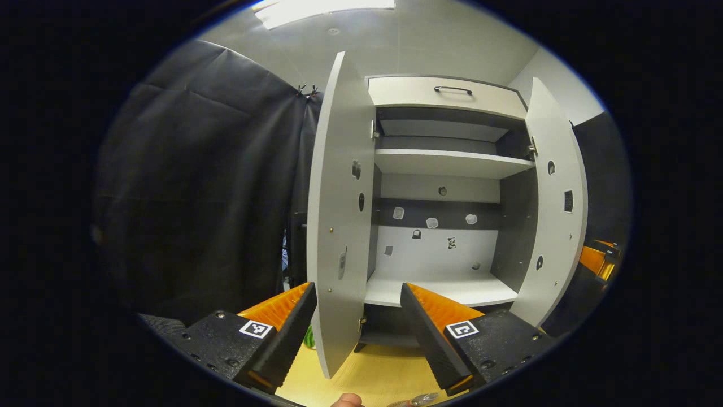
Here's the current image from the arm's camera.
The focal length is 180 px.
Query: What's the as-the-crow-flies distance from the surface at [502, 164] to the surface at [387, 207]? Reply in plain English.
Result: Straight-line distance, the surface at [502, 164] to the surface at [387, 207]: 17.8 in.
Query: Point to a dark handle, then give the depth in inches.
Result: [453, 90], 14.5 in
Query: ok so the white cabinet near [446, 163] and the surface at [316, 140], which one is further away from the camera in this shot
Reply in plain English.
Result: Between the white cabinet near [446, 163] and the surface at [316, 140], the more distant from the lens is the white cabinet near [446, 163].
